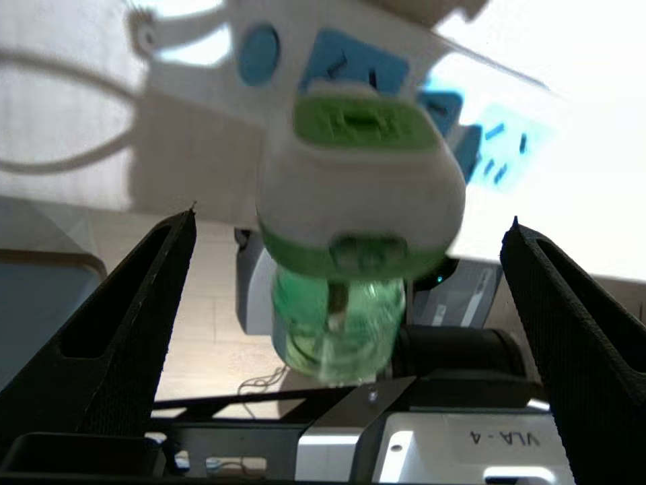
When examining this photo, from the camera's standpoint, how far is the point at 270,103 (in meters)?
0.185

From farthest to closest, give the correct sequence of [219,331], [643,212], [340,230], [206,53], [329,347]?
[219,331]
[643,212]
[206,53]
[329,347]
[340,230]

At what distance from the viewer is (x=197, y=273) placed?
1.188 m

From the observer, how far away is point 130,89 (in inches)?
7.25

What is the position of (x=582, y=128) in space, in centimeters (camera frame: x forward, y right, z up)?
(21.1, 12.4, 5.4)

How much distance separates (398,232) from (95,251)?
1255 millimetres

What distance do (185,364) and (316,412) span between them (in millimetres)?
1184

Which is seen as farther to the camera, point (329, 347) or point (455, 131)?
point (455, 131)

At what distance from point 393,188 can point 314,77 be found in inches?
3.55

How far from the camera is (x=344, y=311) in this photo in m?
0.132

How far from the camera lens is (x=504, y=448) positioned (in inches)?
14.28

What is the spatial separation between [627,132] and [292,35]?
16.8 centimetres

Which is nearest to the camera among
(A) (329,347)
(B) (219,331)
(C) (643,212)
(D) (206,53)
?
(A) (329,347)

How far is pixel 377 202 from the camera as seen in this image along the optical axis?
0.107 metres

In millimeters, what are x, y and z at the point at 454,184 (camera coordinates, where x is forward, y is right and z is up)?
(110, 33, 14)

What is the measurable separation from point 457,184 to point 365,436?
31.5 cm

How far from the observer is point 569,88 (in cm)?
19.8

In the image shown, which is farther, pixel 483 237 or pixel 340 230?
pixel 483 237

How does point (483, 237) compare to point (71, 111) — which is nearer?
point (71, 111)

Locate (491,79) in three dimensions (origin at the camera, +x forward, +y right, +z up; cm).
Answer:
(17.1, 6.5, 6.3)

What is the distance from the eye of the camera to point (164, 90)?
0.607 feet

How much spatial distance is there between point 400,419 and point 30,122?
339 millimetres

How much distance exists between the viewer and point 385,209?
0.107m
